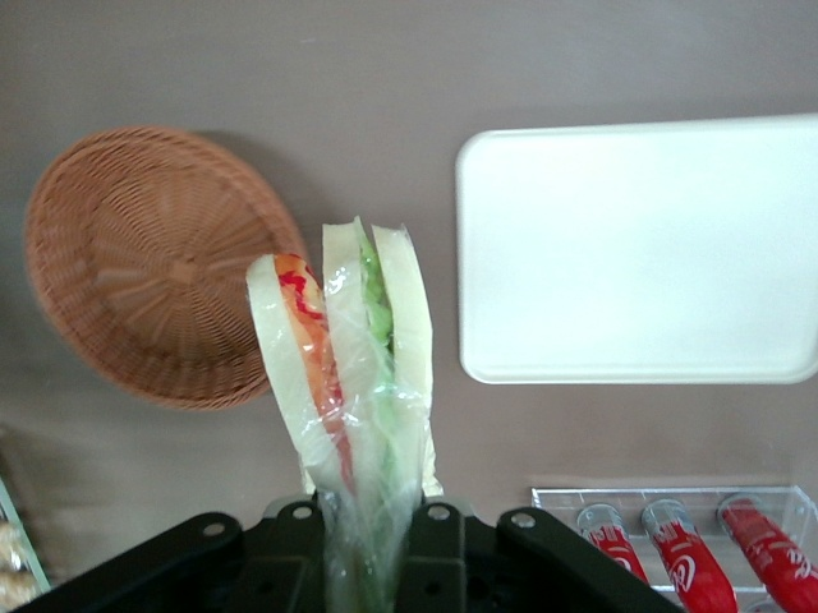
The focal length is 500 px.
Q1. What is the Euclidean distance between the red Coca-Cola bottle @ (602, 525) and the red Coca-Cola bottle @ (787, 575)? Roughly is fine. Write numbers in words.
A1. seventeen centimetres

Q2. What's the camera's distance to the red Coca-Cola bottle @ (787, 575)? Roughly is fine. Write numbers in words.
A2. forty-nine centimetres

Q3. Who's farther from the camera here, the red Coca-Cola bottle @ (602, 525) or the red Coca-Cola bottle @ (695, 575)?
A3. the red Coca-Cola bottle @ (602, 525)

